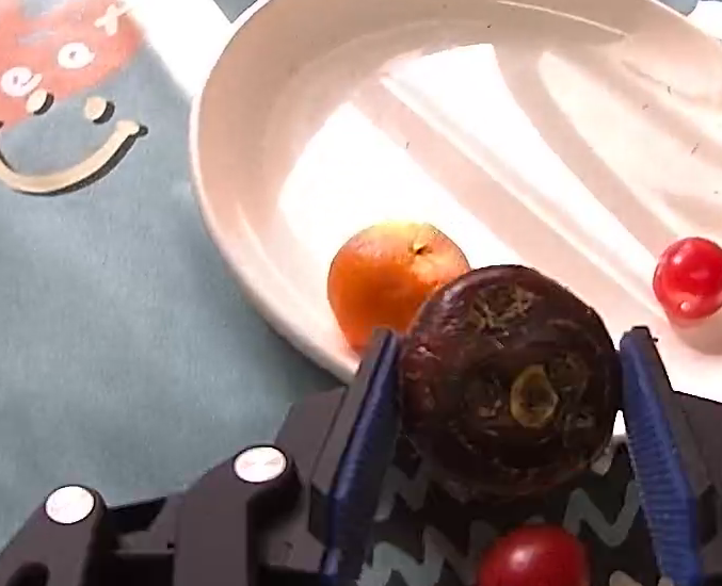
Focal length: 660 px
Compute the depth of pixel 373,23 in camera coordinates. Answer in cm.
Pixel 373,23 sits about 28.8 cm away.
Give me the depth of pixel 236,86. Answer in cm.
24.2 cm or so.
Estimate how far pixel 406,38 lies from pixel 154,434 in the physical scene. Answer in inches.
Somewhere around 8.2 in.
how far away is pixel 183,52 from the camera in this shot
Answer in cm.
Depth: 28.6 cm.
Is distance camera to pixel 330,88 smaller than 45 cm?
yes
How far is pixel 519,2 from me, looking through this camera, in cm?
Around 30.3 cm.
